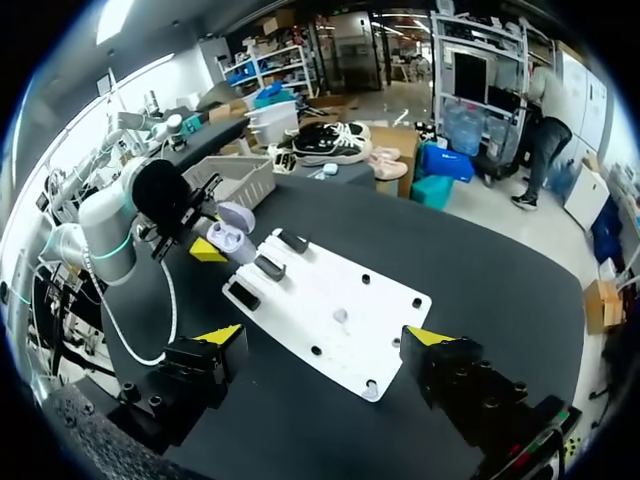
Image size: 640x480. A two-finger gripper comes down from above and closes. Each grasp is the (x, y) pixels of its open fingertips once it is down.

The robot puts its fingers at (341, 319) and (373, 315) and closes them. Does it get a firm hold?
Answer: No

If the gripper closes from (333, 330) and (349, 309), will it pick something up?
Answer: Yes

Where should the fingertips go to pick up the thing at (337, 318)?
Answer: [[328, 320], [353, 320]]

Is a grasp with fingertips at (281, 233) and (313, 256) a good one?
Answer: Yes

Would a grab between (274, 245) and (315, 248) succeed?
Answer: Yes

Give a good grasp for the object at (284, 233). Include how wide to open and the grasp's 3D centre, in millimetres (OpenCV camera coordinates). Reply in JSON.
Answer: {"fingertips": [[286, 254], [302, 236]], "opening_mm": 42, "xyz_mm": [-50, -10, 353]}

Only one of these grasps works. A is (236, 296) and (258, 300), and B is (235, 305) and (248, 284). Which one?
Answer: B

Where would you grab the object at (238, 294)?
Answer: [[238, 309], [255, 288]]

